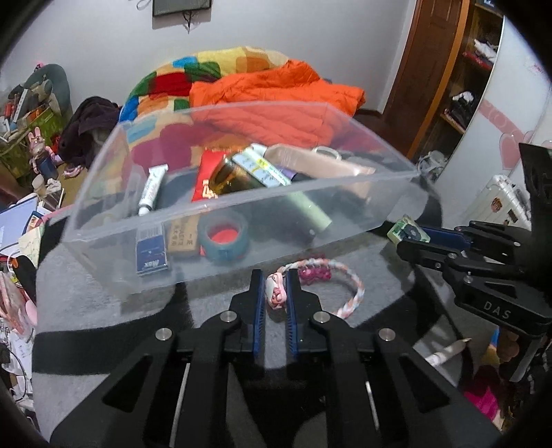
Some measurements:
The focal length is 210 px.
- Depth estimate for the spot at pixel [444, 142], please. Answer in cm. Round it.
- That's 113 cm.
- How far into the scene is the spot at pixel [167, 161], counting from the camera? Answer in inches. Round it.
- Maybe 9 in.
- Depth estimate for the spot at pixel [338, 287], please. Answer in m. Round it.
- It's 0.15 m away.
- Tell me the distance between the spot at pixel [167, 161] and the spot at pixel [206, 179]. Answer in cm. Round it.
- I'd say 7 cm.
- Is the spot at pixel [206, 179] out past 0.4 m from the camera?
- No.
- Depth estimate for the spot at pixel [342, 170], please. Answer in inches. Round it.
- 8 in, roughly.
